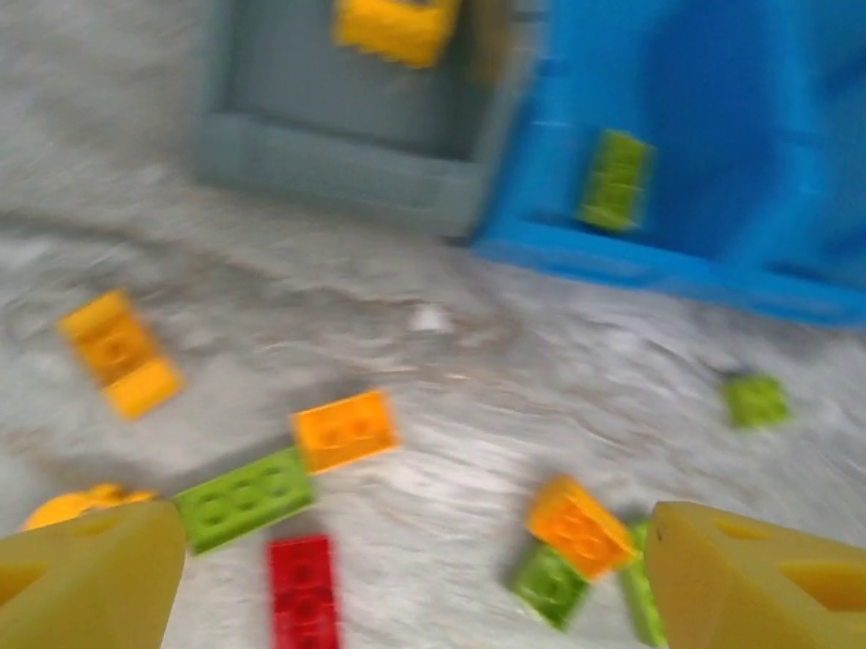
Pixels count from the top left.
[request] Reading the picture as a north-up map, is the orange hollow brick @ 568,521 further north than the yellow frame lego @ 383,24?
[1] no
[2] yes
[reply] 1
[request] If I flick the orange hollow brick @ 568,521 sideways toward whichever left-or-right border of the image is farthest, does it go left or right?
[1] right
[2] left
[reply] 2
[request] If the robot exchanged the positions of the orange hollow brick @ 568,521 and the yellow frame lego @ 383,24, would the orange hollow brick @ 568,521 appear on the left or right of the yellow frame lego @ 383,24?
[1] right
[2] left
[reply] 2
